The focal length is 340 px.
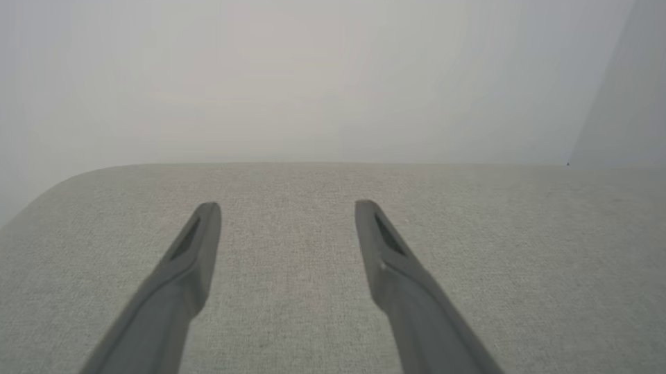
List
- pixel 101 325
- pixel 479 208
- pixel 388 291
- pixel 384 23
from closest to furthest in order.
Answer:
pixel 388 291, pixel 101 325, pixel 479 208, pixel 384 23

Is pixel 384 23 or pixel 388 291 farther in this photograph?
pixel 384 23

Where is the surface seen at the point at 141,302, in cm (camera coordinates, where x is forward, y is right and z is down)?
(6.5, -3.8, 2.3)

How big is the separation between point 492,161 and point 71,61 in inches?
34.56

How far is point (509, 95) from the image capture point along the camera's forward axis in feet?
2.329

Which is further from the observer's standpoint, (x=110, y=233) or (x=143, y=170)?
(x=143, y=170)

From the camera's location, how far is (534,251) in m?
0.343

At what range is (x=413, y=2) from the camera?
582mm

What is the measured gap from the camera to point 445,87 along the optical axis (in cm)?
68.1

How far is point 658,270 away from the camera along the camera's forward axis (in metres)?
0.336

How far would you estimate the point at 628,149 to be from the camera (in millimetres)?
826

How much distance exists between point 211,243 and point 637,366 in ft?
1.020

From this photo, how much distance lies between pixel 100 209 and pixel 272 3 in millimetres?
419

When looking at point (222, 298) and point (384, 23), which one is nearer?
point (222, 298)

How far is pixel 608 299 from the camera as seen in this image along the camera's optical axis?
301 millimetres

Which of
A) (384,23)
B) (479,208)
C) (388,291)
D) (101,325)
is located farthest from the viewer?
(384,23)

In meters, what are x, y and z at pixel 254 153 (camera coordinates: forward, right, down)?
(0.694, -0.164, -0.070)

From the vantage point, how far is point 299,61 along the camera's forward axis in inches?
23.99

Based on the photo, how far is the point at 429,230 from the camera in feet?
1.173

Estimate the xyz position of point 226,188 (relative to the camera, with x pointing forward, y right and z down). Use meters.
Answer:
(0.418, -0.135, 0.002)

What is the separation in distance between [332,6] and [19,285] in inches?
22.42

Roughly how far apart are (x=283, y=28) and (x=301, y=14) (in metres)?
0.039

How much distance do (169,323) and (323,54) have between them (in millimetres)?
609
